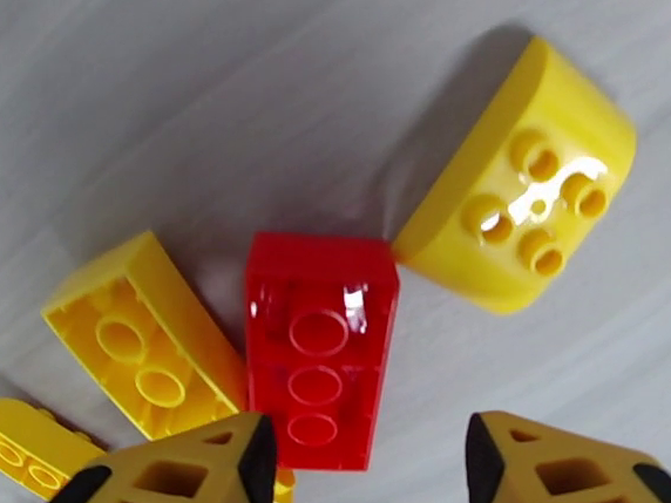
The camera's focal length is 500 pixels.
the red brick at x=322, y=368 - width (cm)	3.1
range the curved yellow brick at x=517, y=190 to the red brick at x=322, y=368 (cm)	5.7
